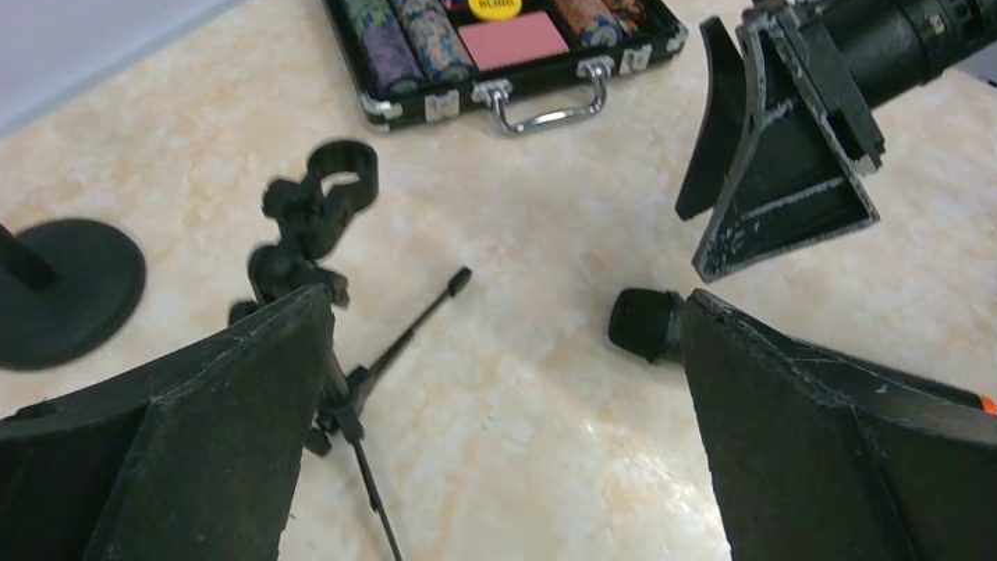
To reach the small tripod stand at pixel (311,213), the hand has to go left.
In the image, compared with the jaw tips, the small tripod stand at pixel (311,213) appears higher.
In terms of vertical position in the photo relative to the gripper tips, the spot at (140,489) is further down.
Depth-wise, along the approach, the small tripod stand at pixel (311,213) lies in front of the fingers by 2.8 in.
